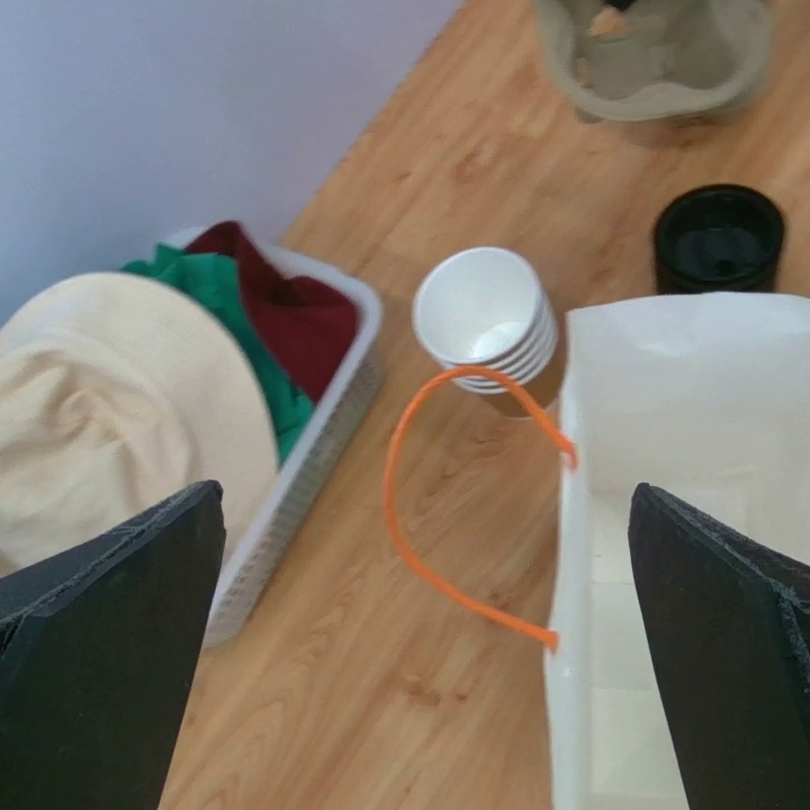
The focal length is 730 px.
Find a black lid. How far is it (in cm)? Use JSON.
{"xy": [720, 226], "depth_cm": 53.1}
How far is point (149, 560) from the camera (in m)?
0.107
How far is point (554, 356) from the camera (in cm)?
55.0
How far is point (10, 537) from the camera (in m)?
0.497
